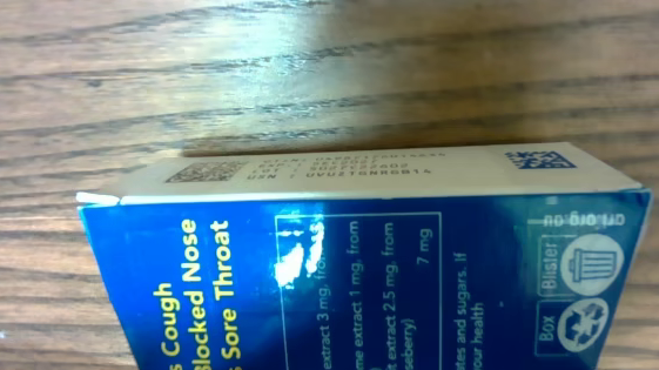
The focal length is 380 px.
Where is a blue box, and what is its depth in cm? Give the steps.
Position in the image: (374, 287)
Endpoints: (109, 298), (623, 280)
Size in pixels = √((623 - 109)² + (298 - 280)²) = 514 px
Real size ≈ 7.6 cm
Distance = focal length · real size / size in pixels = 380 · 7.6 / 514 = 5.6 cm
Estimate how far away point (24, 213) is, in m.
0.09
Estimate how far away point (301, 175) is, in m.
0.06
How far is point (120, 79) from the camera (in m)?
0.08
